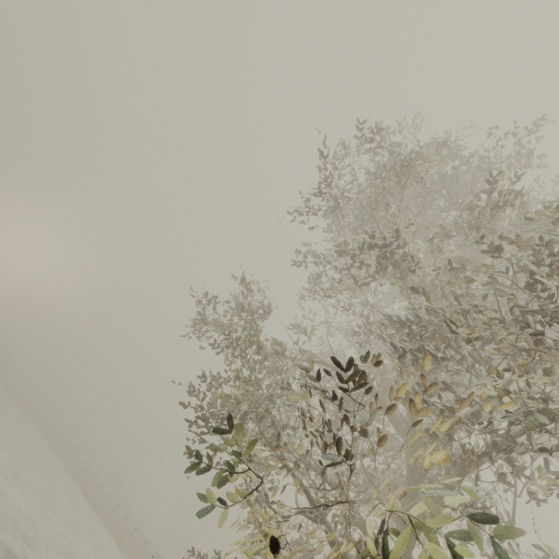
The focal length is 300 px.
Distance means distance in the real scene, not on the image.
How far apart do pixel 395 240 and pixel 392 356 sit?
7.47ft

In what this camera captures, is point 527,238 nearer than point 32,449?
Yes

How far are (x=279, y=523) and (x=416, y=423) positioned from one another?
2066mm

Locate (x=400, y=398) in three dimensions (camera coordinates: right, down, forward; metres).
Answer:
(1.08, 1.06, 2.58)

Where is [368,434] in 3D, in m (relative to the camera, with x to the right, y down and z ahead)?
(0.72, 1.25, 2.33)

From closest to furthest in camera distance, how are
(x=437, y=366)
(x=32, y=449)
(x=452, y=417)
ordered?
1. (x=452, y=417)
2. (x=437, y=366)
3. (x=32, y=449)

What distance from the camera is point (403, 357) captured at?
479cm

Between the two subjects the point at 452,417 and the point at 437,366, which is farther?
the point at 437,366

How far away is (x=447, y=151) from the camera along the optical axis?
655cm

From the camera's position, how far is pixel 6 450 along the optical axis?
20595mm

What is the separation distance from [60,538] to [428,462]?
21.8 metres

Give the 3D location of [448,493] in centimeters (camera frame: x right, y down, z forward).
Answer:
(96, 121, 163)

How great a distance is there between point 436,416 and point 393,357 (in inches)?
38.7

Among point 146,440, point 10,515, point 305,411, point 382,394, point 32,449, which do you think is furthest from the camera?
point 146,440

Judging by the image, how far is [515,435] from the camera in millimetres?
4752

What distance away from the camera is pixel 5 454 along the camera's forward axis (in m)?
19.4

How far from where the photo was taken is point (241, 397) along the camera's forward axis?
6687mm

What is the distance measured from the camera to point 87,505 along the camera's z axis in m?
26.1

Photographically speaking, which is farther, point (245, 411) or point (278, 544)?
point (245, 411)
